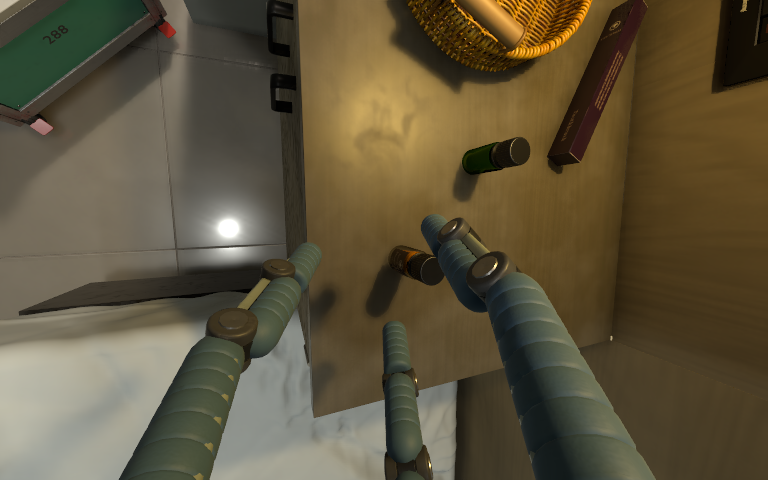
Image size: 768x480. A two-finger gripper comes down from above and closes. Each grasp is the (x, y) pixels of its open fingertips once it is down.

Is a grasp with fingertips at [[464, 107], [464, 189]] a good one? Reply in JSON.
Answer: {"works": false, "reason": "misses"}

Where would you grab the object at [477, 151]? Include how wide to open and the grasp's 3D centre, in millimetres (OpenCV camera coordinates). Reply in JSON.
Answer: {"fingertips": [[488, 131], [495, 182]], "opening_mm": 45, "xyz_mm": [97, -74, 252]}

